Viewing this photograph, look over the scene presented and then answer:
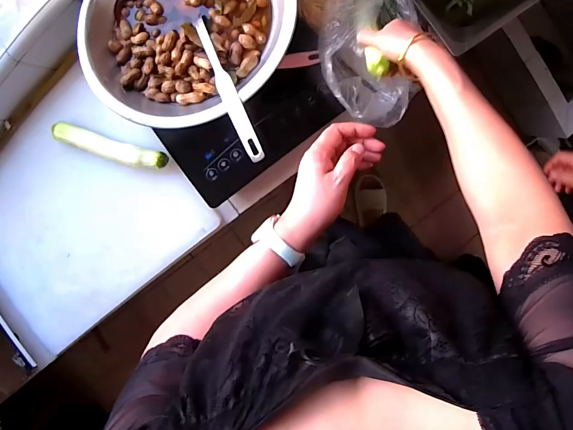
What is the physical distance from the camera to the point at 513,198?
32.4 centimetres

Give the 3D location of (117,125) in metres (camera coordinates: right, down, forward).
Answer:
(-0.293, -0.149, 0.609)

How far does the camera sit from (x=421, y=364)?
9.68 inches

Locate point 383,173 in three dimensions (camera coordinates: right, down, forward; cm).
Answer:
(34.8, -14.8, 135.4)

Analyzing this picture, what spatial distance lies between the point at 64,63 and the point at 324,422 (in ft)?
2.340

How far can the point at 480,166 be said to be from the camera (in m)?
0.350

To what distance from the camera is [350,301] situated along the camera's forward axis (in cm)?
31.2

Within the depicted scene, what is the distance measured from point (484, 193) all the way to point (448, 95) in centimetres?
11.2

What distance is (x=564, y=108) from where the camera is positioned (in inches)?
41.36

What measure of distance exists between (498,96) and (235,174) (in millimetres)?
1427

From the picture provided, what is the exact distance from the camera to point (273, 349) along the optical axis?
0.275m

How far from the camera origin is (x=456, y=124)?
0.370 m

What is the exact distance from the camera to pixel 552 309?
23.2cm

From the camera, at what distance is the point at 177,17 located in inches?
20.64

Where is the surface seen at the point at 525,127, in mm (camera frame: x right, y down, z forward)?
(1040, -373, 1425)
